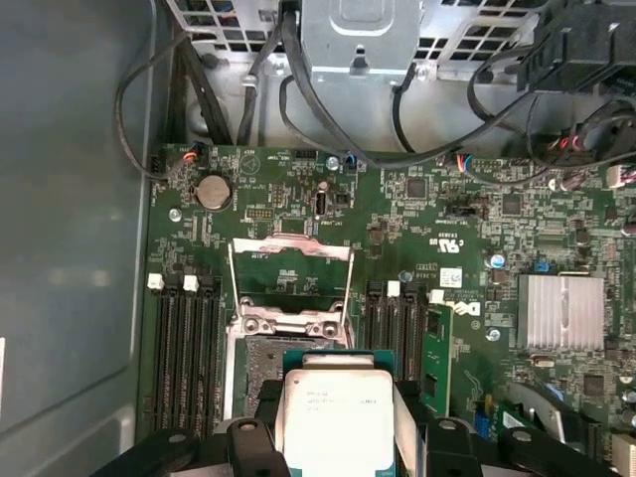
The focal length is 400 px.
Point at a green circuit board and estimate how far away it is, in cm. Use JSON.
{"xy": [420, 226], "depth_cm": 23.8}
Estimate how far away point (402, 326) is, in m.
0.231
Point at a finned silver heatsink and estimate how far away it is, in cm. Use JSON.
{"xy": [561, 310], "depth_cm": 22.6}
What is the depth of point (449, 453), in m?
0.094
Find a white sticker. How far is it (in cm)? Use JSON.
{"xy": [449, 275], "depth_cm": 23.7}
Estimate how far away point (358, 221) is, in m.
0.239
